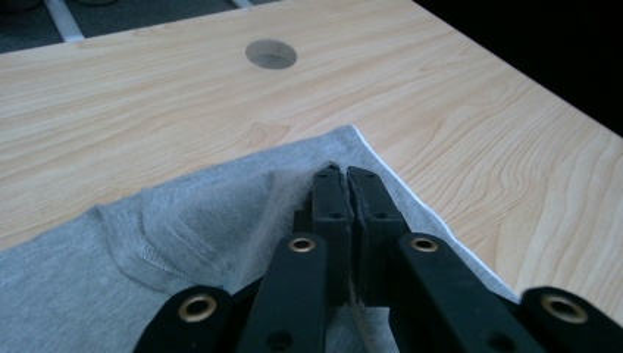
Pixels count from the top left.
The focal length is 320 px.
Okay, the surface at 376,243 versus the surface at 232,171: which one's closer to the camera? The nearer one is the surface at 376,243.
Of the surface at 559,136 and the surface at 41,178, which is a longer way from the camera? The surface at 559,136 is more distant.
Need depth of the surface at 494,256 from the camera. Roughly 21.6cm.
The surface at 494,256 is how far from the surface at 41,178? It's about 29.7cm.
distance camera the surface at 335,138 About 25.4cm.
